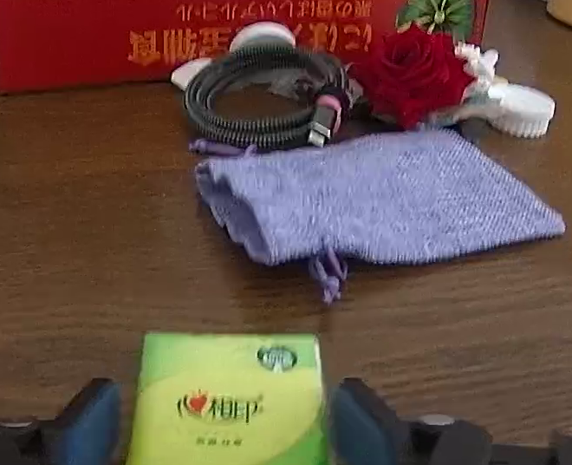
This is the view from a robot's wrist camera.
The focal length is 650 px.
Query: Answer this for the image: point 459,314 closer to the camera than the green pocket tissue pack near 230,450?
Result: no
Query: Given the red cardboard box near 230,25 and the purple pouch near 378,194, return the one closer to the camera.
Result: the purple pouch
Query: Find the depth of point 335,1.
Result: 38.0 centimeters
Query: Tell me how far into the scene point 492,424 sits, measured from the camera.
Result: 17.9 centimeters
